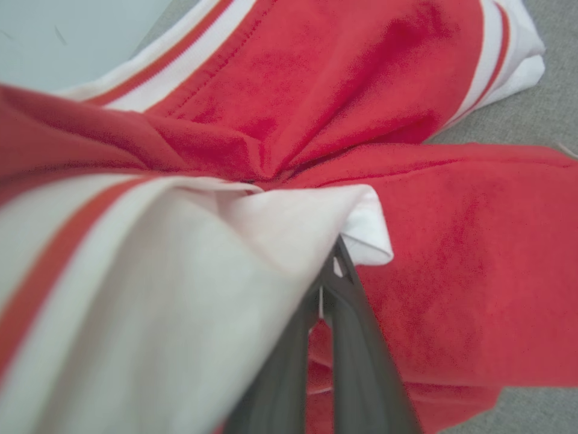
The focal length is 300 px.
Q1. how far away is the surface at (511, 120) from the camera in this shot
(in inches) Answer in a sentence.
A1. The surface at (511, 120) has a depth from the camera of 5.4 inches.

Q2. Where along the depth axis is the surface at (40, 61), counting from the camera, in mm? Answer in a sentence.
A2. Relative to the camera, the surface at (40, 61) sits at a depth of 331 millimeters.

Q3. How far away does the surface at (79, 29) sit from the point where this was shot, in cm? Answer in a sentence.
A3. The surface at (79, 29) is at a depth of 34.1 centimeters.

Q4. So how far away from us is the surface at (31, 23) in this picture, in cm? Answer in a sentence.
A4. Seen from the camera, the surface at (31, 23) lies at a depth of 30.9 centimeters.

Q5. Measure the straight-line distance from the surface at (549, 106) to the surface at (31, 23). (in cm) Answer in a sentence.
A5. Measured point to point, the surface at (549, 106) and the surface at (31, 23) are 46.4 centimeters apart.

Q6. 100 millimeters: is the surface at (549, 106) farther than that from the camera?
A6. Yes

